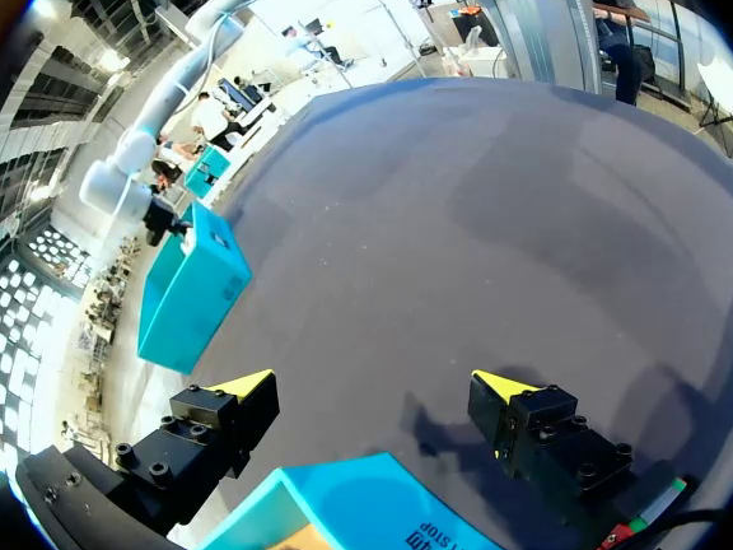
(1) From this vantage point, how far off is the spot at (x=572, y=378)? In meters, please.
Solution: Roughly 0.17 m
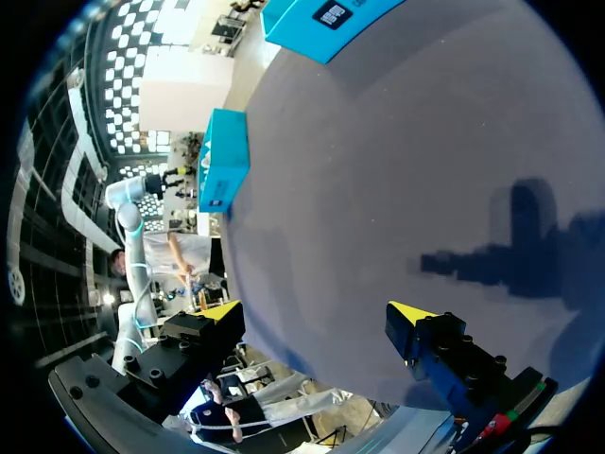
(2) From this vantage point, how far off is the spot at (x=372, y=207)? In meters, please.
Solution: Roughly 0.26 m
